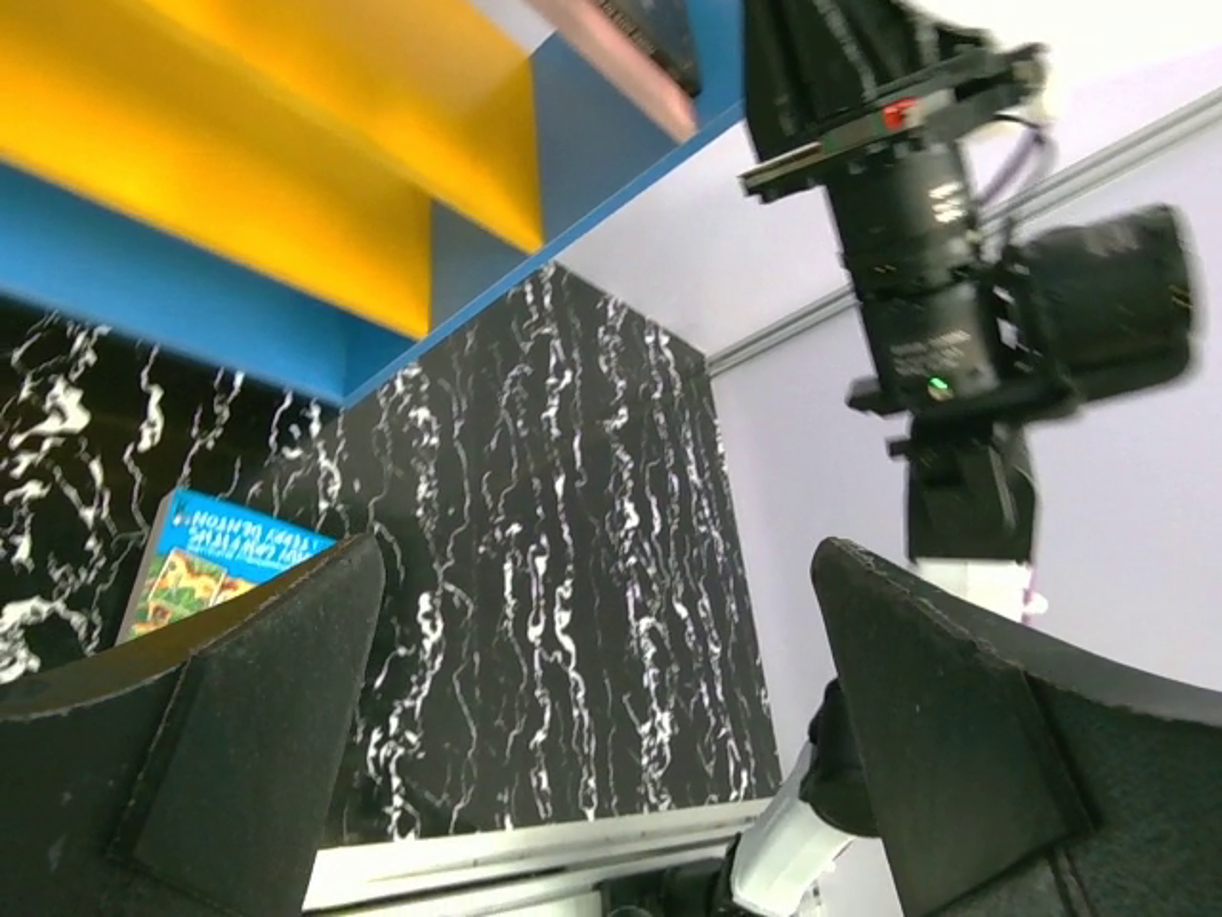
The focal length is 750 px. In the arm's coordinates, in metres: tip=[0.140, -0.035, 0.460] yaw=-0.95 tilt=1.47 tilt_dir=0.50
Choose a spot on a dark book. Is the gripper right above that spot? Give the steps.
Dark book: at (663, 33)
Going straight down, the gripper lands at: (11, 785)
Error right in the image: about 0.086 m
Error up in the image: about 0.364 m
Image right, in the arm's axes = (cos(yaw), sin(yaw)) = (cos(-0.95), sin(-0.95)) = (0.582, -0.813)
Image up, in the arm's axes = (-sin(yaw), cos(yaw)) = (0.813, 0.582)
Move = error right * image right + error up * image up = 0.086 * (0.582, -0.813) + 0.364 * (0.813, 0.582) = (0.346, 0.142) m
New position = tip + move = (0.140, -0.035) + (0.346, 0.142) = (0.486, 0.107) m
Distance to move = sqrt(0.346^2 + 0.142^2) = 0.374 m
Lined up (within 0.02 m)? 0.374 >= 0.02, so no
